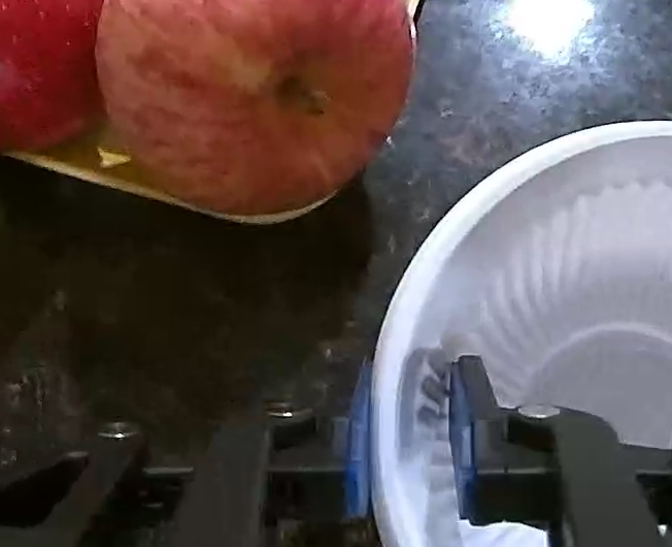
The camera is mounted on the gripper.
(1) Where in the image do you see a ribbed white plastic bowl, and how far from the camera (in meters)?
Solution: 668,286, 0.18 metres
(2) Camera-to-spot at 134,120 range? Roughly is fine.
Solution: about 0.18 metres
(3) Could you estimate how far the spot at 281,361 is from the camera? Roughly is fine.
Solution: about 0.21 metres
